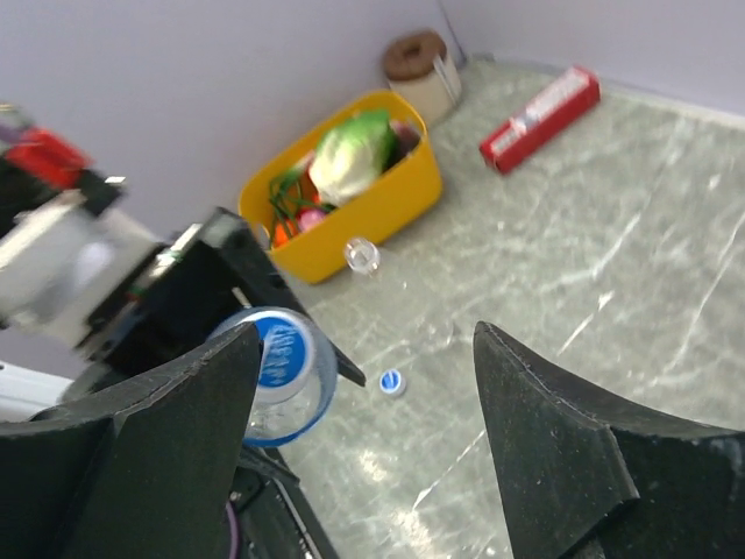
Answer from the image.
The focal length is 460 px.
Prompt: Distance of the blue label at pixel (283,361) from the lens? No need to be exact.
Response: ~196 mm

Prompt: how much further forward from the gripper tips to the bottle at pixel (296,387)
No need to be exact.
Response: ~5 mm

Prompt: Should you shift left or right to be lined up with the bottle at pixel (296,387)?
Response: Left

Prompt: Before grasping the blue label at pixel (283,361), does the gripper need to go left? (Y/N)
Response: Y

